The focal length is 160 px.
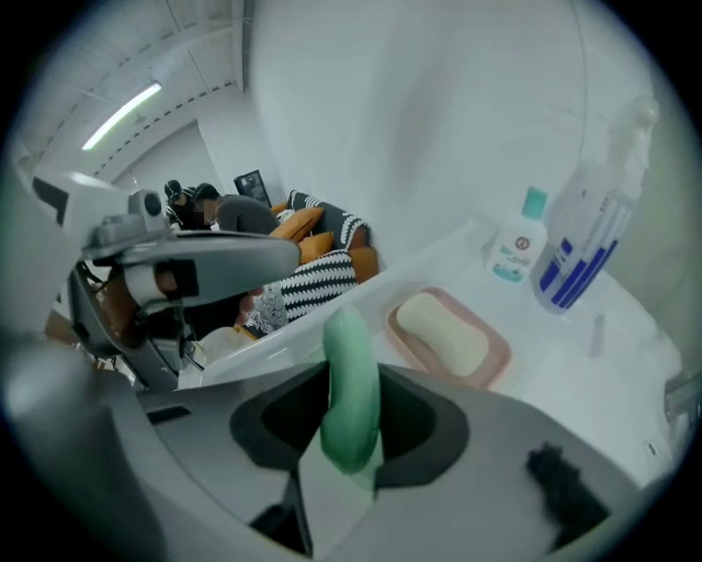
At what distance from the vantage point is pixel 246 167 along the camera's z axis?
231.9cm

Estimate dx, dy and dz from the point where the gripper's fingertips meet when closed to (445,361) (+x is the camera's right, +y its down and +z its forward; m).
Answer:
(0.086, 0.014, 0.016)

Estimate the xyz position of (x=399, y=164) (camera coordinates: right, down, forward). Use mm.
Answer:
(122, -313, 369)

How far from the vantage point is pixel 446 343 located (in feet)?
0.421

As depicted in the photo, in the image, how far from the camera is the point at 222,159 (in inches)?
81.27

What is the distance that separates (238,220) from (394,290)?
1430 millimetres

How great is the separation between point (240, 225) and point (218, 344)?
0.989 m

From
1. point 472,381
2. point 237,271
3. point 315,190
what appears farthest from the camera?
point 315,190

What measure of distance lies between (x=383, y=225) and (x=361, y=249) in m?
0.165

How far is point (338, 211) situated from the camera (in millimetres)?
797

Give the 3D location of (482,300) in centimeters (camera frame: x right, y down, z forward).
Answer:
(16.4, 2.1, 17.9)

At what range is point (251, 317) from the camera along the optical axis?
0.551 m

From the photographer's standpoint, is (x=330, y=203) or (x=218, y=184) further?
(x=218, y=184)

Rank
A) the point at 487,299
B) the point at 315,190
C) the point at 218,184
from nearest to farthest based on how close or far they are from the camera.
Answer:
the point at 487,299 < the point at 315,190 < the point at 218,184

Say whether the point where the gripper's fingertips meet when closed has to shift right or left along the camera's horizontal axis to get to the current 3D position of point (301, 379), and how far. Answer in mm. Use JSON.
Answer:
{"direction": "left", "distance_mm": 21}

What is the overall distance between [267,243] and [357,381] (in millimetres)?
98

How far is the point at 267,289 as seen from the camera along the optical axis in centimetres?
58.2

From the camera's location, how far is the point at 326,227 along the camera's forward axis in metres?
0.865

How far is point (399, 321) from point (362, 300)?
0.158ft

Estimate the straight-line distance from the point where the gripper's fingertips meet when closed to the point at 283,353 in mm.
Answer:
85

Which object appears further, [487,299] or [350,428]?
[487,299]

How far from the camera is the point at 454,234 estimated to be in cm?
24.4

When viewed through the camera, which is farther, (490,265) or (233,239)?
(490,265)

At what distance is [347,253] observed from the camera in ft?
2.236

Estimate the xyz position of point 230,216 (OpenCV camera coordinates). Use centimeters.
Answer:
(-96.3, -52.4, 107.0)

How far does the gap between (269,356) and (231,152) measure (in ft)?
12.177

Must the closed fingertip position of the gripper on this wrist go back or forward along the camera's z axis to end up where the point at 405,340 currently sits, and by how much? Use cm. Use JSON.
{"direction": "forward", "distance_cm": 4.4}
